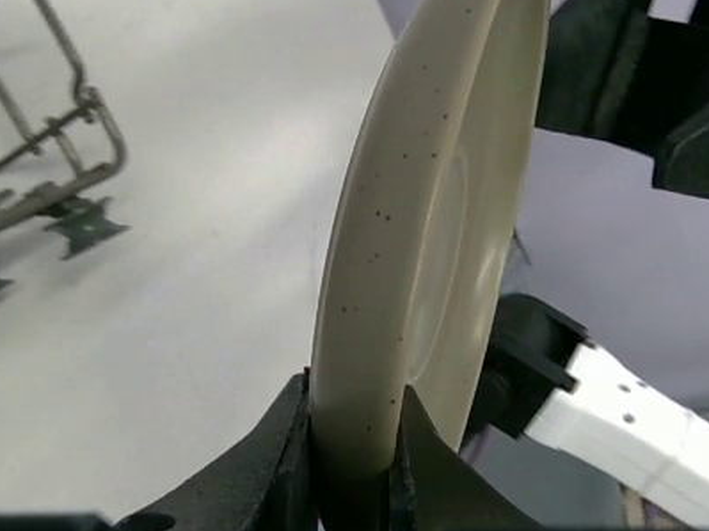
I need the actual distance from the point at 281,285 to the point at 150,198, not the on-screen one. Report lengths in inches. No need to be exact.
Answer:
4
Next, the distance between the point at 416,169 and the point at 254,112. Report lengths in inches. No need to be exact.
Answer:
16
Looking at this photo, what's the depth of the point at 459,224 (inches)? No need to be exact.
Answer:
8
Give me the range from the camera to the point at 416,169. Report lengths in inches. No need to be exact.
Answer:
4
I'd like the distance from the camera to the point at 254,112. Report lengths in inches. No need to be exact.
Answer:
19
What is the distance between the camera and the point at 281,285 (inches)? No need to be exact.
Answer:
19
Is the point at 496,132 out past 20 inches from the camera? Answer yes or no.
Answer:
No.
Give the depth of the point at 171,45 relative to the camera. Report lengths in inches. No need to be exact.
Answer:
18
